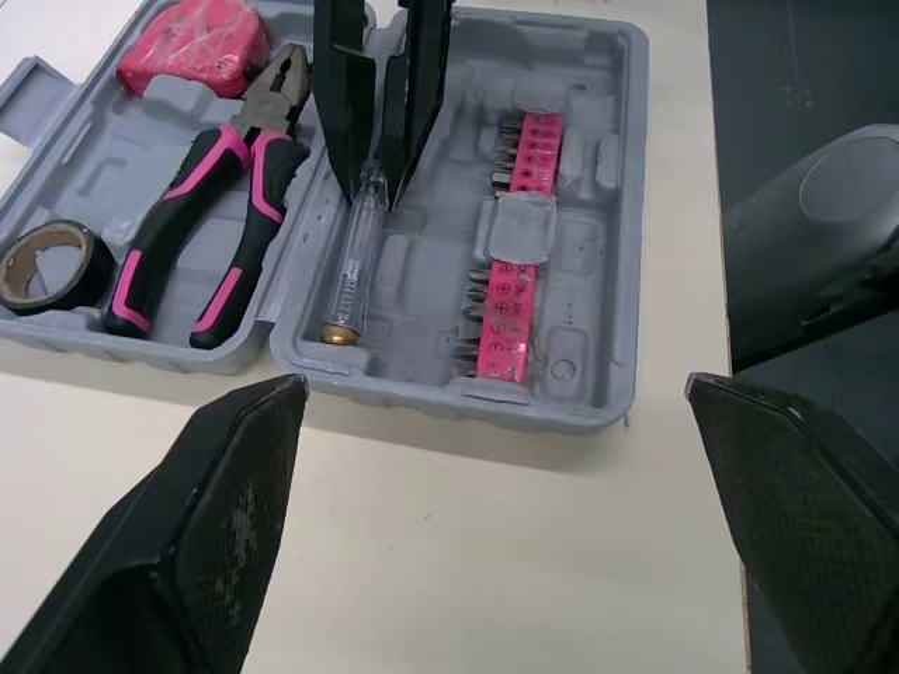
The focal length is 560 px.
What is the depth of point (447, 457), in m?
0.18
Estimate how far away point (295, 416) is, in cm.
9.5
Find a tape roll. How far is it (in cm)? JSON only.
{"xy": [44, 267], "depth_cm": 20.8}
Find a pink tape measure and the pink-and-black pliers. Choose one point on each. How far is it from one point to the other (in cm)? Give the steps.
Pink tape measure: pixel (190, 49), depth ≈ 25.3 cm
Pink-and-black pliers: pixel (176, 219), depth ≈ 21.2 cm
Offset across the image ≈ 8.9 cm
Depth offset = 25.3 - 21.2 = 4.1 cm
Distance = sqrt(offset across the image^2 + depth offset^2) = sqrt(8.9^2 + 4.1^2) = 9.8 cm
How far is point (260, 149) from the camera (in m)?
0.22
